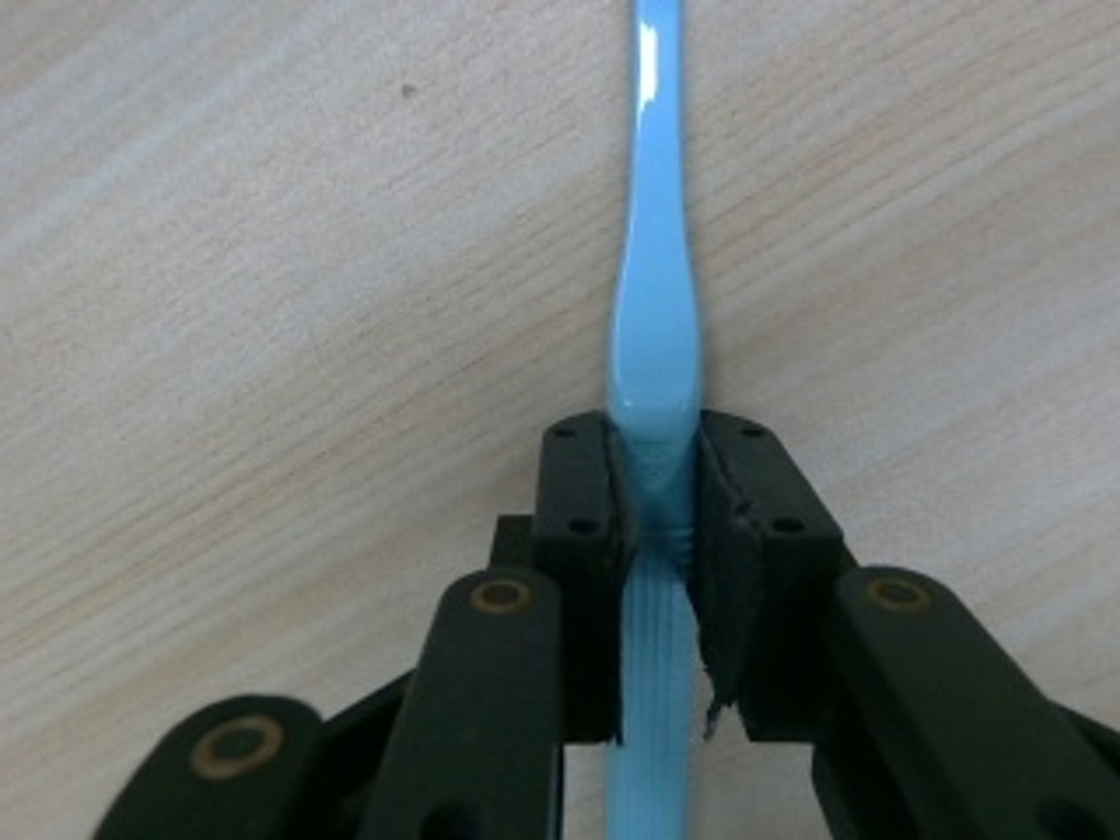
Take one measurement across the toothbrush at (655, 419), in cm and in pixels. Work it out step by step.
Actual size ~ 1.0 cm
Endpoints: (610, 419), (697, 420)
Apparent size = sqrt((697 - 610)**2 + (420 - 419)**2) = 87 px
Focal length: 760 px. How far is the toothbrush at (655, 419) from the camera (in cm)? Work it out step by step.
Distance from the camera = focal length * actual size / apparent size = 760 * 1.0 / 87 = 8.7 cm
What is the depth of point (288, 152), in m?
0.098
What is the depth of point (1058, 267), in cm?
10.2
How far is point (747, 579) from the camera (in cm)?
7.3
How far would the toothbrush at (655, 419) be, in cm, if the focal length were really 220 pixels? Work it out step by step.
Distance from the camera = focal length * actual size / apparent size = 220 * 1.0 / 87 = 2.5 cm
